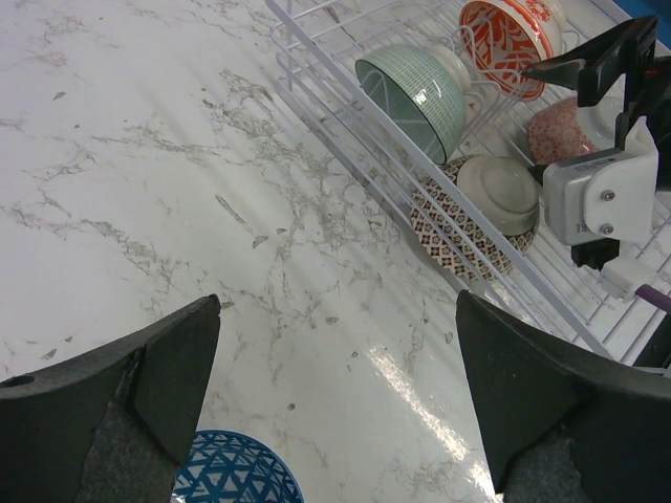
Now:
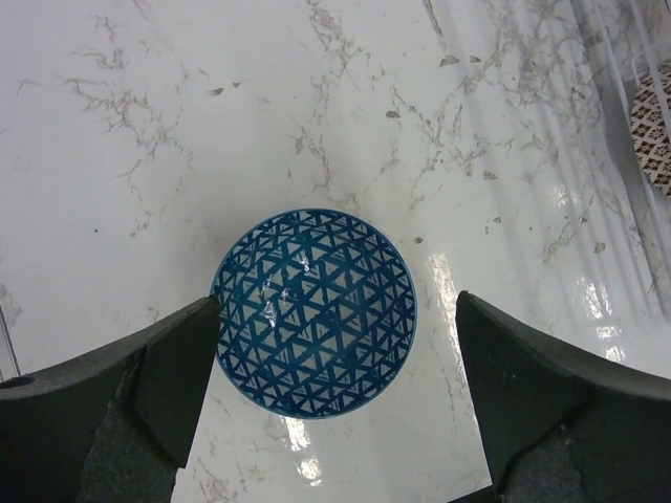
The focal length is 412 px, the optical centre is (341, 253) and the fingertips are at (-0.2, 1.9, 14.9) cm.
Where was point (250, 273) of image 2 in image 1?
out of view
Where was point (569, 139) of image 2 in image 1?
[384, 261]
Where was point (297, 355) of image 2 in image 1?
out of view
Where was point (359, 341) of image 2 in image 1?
out of view
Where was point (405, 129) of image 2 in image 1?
[242, 312]
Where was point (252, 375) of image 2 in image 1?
out of view
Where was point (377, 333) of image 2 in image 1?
out of view
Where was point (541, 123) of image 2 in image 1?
[355, 258]
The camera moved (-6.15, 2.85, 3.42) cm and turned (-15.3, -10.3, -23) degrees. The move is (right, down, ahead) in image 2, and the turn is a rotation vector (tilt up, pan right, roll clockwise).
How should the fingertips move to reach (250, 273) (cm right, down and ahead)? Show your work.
Match in image 1: out of view, so can't triangulate
Depth by eye ≈ 25.7 cm
Right of the camera = (x - centre x) · depth / focal length = (250 - 341) · 25.7 / 412 = -5.7 cm
Down from the camera = (y - centre y) · depth / focal length = (273 - 253) · 25.7 / 412 = 1.2 cm
Offset = (right, down, depth) - fingertips = (-5.7, 1.2, 25.7) - (-0.2, 1.9, 14.9) = (-5.5, -0.7, 10.8) cm
Between the fingers? no
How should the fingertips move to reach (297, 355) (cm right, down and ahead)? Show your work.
Match in image 1: out of view, so can't triangulate
Depth by eye ≈ 26.7 cm
Right of the camera = (x - centre x) · depth / focal length = (297 - 341) · 26.7 / 412 = -2.9 cm
Down from the camera = (y - centre y) · depth / focal length = (355 - 253) · 26.7 / 412 = 6.6 cm
Offset = (right, down, depth) - fingertips = (-2.9, 6.6, 26.7) - (-0.2, 1.9, 14.9) = (-2.7, 4.7, 11.8) cm
Between the fingers? no
